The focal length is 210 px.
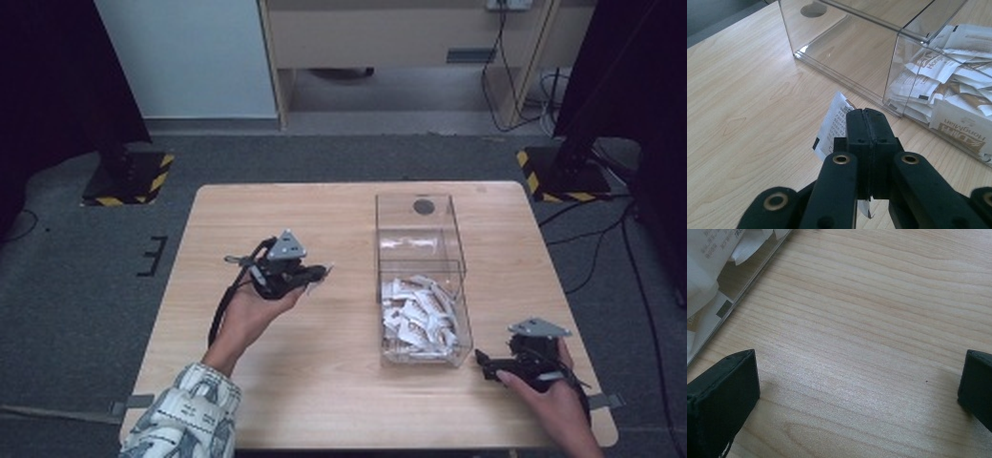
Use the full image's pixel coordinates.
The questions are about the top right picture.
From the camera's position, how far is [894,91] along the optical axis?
0.230 metres

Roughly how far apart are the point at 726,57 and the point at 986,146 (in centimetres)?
35.9

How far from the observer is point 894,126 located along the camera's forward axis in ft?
0.796

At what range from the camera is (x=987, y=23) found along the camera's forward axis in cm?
35.8

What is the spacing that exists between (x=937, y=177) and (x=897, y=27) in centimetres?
14.3

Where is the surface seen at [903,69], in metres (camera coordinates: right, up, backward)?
(0.060, 0.043, -0.194)

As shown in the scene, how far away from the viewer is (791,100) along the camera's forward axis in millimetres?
269

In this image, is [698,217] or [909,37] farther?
[698,217]

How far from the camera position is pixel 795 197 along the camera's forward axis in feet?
0.194

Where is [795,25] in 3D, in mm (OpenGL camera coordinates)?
(-54, 111, -257)

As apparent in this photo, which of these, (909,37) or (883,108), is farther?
(883,108)

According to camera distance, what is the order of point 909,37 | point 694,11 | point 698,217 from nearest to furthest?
point 909,37, point 698,217, point 694,11

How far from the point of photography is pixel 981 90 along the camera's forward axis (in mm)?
196

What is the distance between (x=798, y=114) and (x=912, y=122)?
13.7 cm

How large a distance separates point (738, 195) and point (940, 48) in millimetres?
283

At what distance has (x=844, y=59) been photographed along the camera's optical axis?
0.793 ft

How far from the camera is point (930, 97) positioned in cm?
20.4

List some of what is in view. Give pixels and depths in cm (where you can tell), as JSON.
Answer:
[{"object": "box", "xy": [850, 52], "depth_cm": 22.6}, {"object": "white printed sachet", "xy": [834, 125]}]
